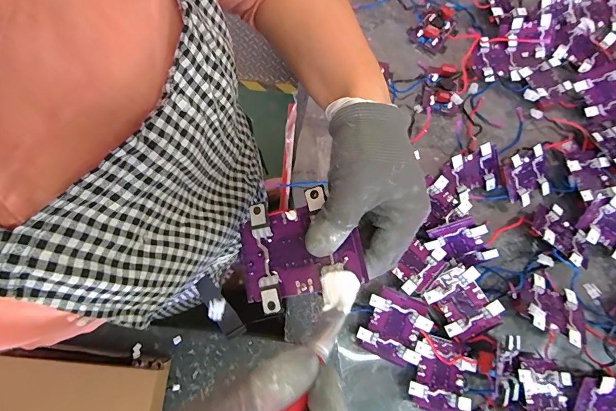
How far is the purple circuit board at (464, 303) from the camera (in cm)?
52.4
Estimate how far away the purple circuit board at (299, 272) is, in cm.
27.0
